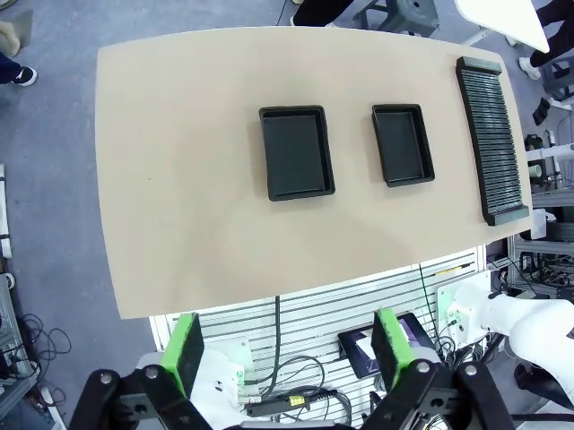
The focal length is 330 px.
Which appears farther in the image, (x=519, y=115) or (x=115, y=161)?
(x=519, y=115)

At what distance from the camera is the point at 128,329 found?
140.3 cm

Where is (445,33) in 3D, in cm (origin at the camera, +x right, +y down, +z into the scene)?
(111.9, -131.2, 183.1)

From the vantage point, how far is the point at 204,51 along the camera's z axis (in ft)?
2.032

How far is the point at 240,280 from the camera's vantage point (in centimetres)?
64.5

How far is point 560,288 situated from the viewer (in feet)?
4.455

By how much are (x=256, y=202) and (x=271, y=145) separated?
0.120m

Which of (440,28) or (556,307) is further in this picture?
(440,28)

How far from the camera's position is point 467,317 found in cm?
84.0

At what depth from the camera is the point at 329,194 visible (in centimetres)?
65.6

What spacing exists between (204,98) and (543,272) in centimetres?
228.3

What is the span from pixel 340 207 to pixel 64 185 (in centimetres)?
136.7

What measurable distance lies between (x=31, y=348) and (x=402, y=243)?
1880 millimetres

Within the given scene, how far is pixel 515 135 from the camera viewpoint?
0.824 m

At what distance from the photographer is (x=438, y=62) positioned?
0.754 metres

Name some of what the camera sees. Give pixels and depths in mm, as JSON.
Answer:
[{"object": "long black ribbed rack", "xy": [491, 134], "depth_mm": 772}]

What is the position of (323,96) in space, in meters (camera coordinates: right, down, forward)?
(0.080, -0.272, 0.680)

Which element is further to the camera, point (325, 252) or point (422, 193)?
point (422, 193)
